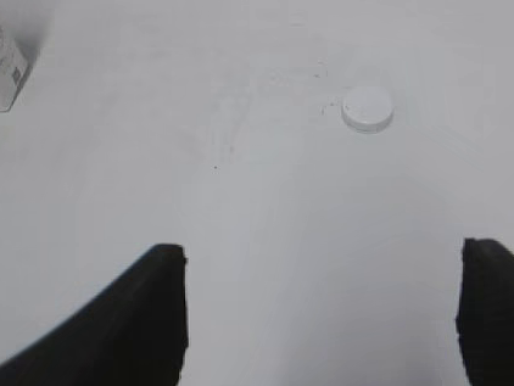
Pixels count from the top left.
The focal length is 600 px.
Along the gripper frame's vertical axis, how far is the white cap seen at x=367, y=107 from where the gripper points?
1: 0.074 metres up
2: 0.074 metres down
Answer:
2: 0.074 metres down
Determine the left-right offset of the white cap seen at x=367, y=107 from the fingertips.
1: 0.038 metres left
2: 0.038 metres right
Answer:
2: 0.038 metres right
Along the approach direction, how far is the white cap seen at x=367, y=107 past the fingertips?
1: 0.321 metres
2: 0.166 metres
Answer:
1: 0.321 metres
